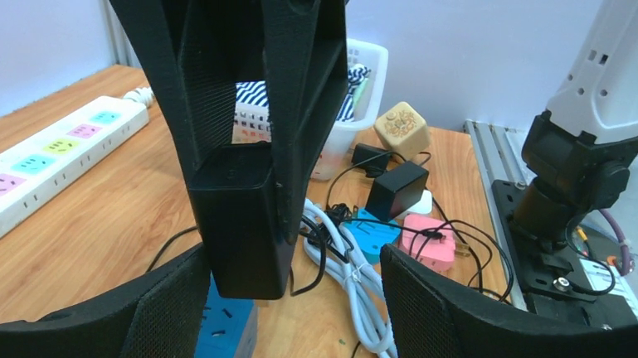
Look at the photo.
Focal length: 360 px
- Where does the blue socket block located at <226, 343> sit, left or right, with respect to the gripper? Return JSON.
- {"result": "left"}
